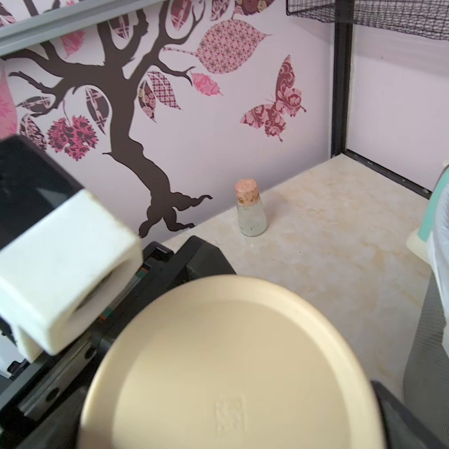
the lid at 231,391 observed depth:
7.8 centimetres.
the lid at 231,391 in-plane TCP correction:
0.1 centimetres to the left and 1.8 centimetres up.
